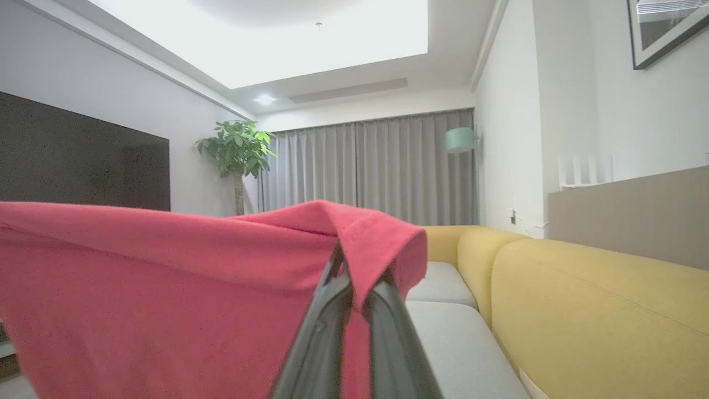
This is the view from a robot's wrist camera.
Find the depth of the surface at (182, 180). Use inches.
109.4
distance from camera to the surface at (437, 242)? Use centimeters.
256.5
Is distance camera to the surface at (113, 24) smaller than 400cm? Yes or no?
Yes
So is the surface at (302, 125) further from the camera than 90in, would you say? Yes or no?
Yes
